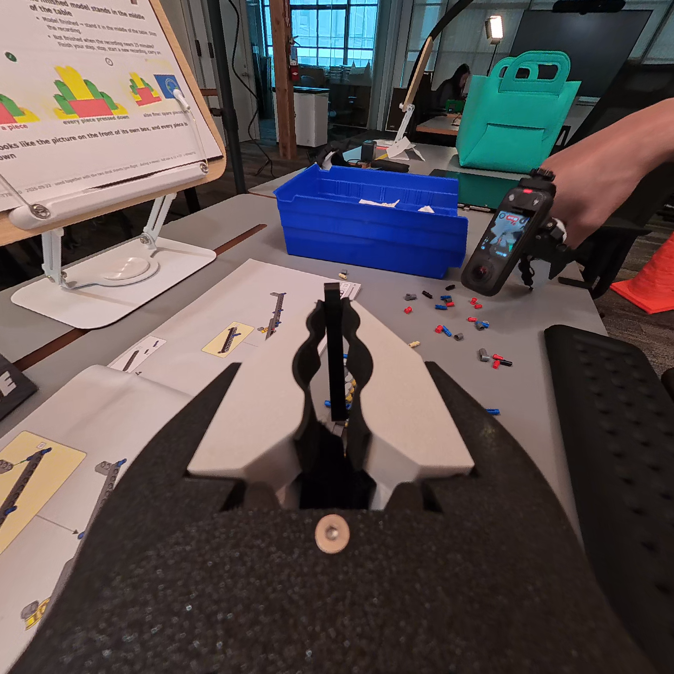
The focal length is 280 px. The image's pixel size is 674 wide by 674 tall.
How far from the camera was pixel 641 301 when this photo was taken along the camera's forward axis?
164.8 centimetres

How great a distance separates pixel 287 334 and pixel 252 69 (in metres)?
6.49

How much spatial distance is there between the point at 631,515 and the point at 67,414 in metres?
0.43

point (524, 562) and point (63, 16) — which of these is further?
point (63, 16)

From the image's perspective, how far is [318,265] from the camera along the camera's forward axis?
1.537ft

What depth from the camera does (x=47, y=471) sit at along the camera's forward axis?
0.680ft

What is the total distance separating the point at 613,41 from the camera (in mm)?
4265

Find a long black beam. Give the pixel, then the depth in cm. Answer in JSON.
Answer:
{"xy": [335, 350], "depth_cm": 14.0}

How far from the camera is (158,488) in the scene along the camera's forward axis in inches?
2.37

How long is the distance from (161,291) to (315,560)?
0.43 m

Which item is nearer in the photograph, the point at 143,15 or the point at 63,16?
the point at 63,16

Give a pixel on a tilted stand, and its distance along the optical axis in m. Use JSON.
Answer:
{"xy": [126, 190], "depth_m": 0.294}

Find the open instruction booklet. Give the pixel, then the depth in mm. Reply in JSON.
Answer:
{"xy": [233, 328], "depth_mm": 339}

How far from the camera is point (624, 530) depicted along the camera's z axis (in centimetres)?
18.3

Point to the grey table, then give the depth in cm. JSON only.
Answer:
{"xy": [529, 386], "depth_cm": 29.6}

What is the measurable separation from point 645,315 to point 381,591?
236.0 centimetres

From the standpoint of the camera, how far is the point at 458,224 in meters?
0.38

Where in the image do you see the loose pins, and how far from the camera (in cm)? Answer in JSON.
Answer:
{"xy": [441, 307], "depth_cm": 38.9}

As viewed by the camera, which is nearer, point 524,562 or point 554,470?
point 524,562

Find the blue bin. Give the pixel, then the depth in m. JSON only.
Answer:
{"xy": [368, 226], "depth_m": 0.416}

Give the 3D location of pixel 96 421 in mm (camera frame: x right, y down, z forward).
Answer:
(-199, 70, 234)

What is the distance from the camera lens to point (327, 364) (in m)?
0.31

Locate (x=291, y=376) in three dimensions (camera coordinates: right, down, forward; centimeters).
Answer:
(-1.4, 1.2, 9.0)
